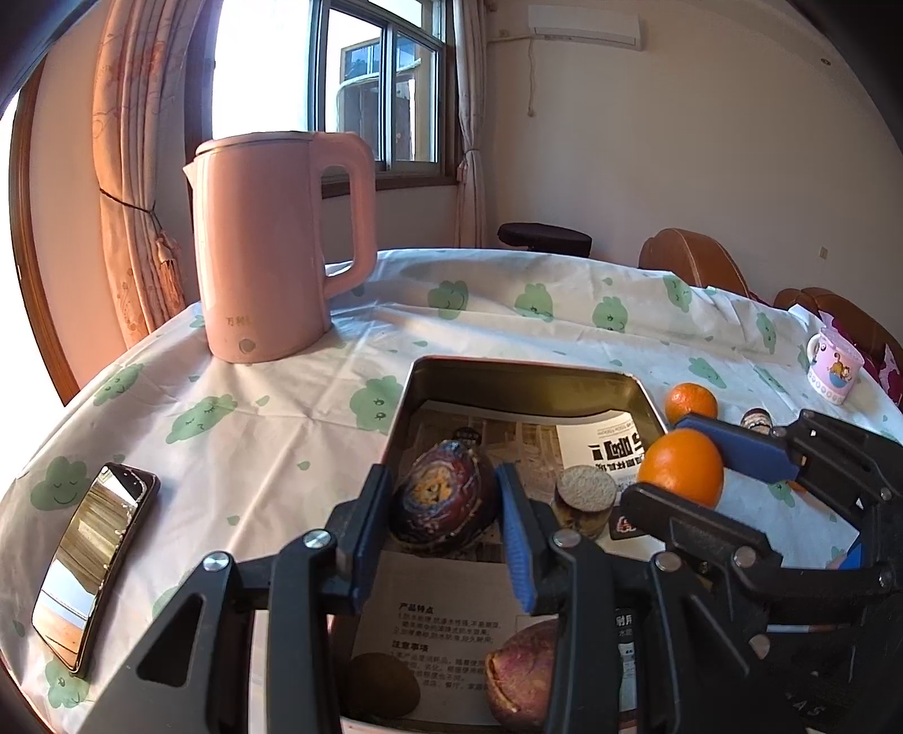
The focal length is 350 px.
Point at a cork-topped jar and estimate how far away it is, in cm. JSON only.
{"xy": [584, 500], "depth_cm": 14.3}
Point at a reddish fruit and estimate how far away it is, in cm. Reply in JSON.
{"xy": [522, 675], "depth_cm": 7.4}
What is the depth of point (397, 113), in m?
1.456
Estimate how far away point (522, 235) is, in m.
1.859
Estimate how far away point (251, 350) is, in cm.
28.8
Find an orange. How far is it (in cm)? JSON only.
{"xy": [683, 466], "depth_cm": 9.0}
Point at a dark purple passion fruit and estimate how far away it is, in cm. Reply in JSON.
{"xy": [446, 494], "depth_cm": 10.1}
